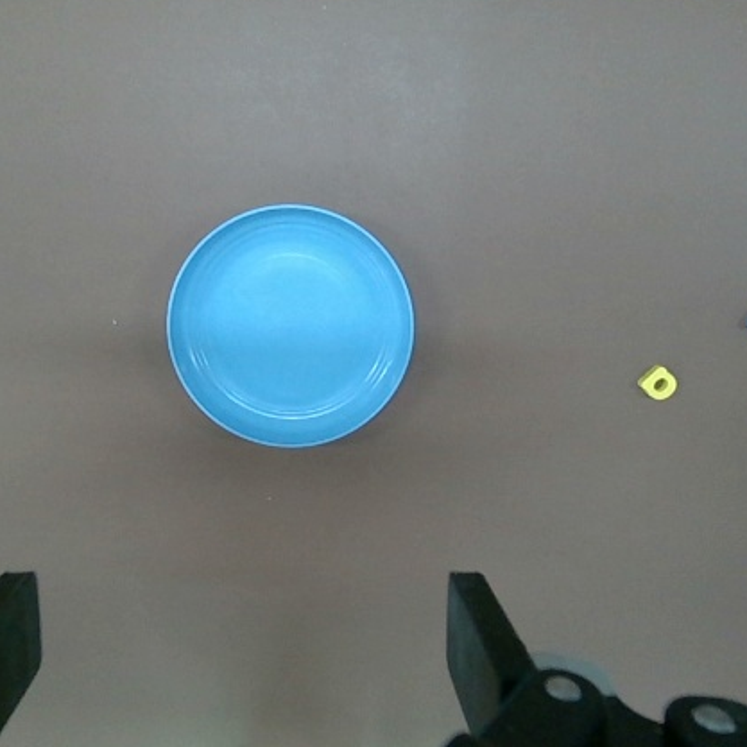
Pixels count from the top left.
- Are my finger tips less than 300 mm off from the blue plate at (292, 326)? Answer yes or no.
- no
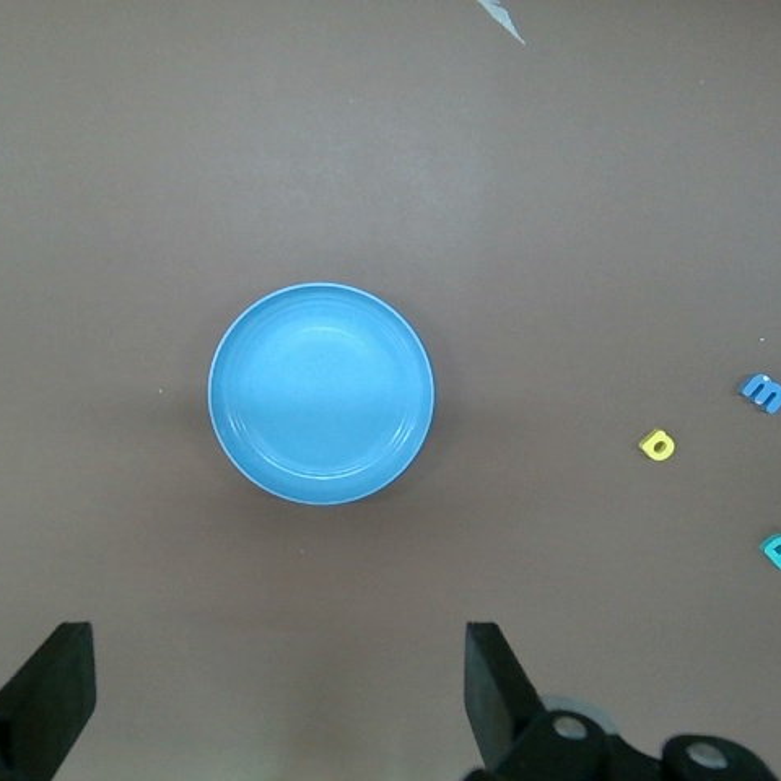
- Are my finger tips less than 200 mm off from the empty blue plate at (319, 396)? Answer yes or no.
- no
